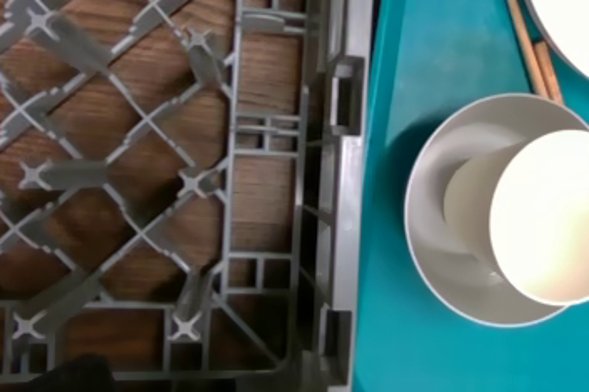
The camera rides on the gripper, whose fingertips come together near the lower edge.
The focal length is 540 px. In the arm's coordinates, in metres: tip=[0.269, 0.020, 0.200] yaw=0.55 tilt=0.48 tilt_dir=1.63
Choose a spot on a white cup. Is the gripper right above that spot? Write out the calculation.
White cup: at (564, 217)
Where the gripper would land: (283, 241)
Offset right in the picture ≈ 0.116 m
Offset up in the picture ≈ 0.019 m
Picture right, in the arm's axes = (cos(yaw), sin(yaw)) = (cos(0.55), sin(0.55)) = (0.853, 0.523)
Picture up, in the arm's axes = (-sin(yaw), cos(yaw)) = (-0.523, 0.853)
Move = offset right · picture right + offset up · picture up = 0.116 · (0.853, 0.523) + 0.019 · (-0.523, 0.853) = (0.089, 0.077) m
Goal = tip + move = (0.269, 0.020) + (0.089, 0.077) = (0.358, 0.097) m
Distance to move = √(0.089² + 0.077²) = 0.118 m
Lined up (within 0.02 m)? 0.118 ≥ 0.02, so no
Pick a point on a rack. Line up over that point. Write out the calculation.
Rack: at (60, 140)
Where the gripper would land: (283, 241)
Offset right in the picture ≈ -0.105 m
Offset up in the picture ≈ 0.050 m
Picture right, in the arm's axes = (cos(yaw), sin(yaw)) = (cos(0.55), sin(0.55)) = (0.853, 0.523)
Picture up, in the arm's axes = (-sin(yaw), cos(yaw)) = (-0.523, 0.853)
Move = offset right · picture right + offset up · picture up = -0.105 · (0.853, 0.523) + 0.050 · (-0.523, 0.853) = (-0.116, -0.012) m
Goal = tip + move = (0.269, 0.020) + (-0.116, -0.012) = (0.153, 0.008) m
Distance to move = √((-0.116)² + (-0.012)²) = 0.117 m
Lined up to begin with (within 0.02 m)? 0.117 ≥ 0.02, so no
